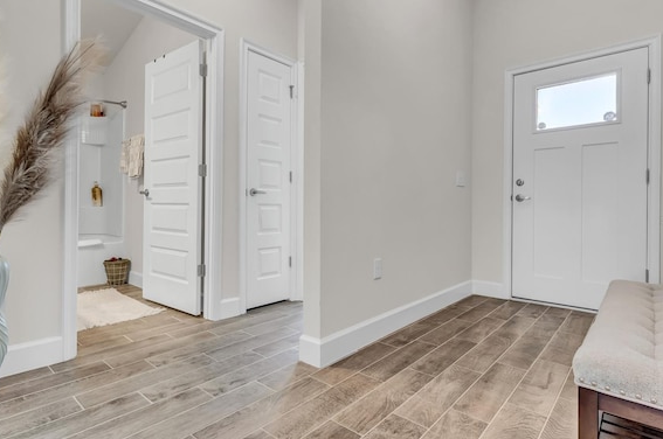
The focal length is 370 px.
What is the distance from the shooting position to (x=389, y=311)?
2.39m

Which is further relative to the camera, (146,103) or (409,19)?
(146,103)

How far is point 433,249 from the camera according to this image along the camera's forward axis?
2.88m

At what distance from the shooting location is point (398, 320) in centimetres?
245

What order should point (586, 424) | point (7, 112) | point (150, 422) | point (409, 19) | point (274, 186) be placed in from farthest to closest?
point (274, 186) → point (409, 19) → point (7, 112) → point (150, 422) → point (586, 424)

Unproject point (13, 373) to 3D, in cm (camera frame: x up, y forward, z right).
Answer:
(-73, 176, -152)

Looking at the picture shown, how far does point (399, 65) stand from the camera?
251 cm

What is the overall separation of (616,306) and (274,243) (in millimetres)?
2316

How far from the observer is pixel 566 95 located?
305 centimetres

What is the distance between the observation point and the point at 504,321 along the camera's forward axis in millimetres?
2661

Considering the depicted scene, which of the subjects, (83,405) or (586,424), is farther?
(83,405)

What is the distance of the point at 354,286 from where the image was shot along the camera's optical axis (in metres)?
2.12

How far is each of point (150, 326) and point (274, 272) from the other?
101 centimetres

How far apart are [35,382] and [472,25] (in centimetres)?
415

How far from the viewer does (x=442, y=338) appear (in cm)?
231

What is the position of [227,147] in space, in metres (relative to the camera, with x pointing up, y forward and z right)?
(0.53, 2.76, -0.77)

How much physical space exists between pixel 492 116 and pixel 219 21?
2444mm

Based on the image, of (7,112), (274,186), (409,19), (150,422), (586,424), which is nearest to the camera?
(586,424)

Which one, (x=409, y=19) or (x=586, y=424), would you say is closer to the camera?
(x=586, y=424)

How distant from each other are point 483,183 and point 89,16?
4.63 metres

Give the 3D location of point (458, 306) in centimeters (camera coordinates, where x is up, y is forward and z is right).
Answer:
(-72, 307, 105)

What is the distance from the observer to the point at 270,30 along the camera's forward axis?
9.96 ft

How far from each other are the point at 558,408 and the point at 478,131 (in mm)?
2584
